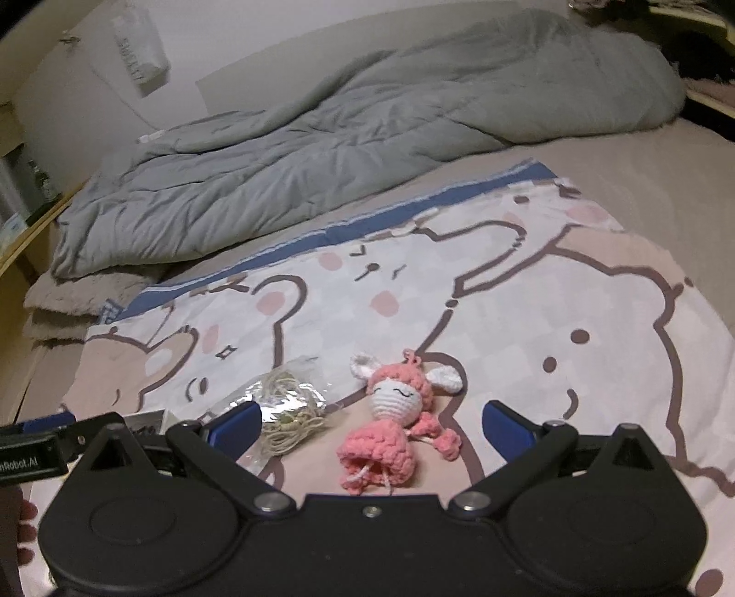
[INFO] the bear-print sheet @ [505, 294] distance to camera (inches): 13.7
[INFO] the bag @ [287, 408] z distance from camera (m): 0.299
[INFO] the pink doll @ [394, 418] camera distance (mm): 260
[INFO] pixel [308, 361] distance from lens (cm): 37.2
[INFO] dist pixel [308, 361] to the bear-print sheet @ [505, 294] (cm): 22.7
